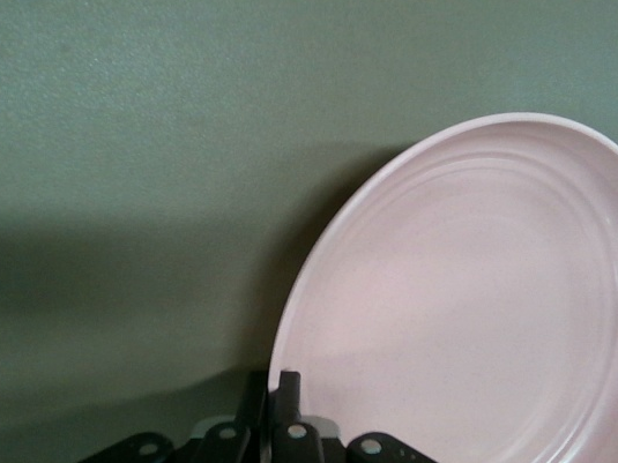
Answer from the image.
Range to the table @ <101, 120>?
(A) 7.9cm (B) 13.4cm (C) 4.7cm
B
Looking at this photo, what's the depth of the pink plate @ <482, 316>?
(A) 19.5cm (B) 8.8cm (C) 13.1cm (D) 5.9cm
A
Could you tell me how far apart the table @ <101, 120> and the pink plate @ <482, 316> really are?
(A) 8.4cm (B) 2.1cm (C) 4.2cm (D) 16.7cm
D
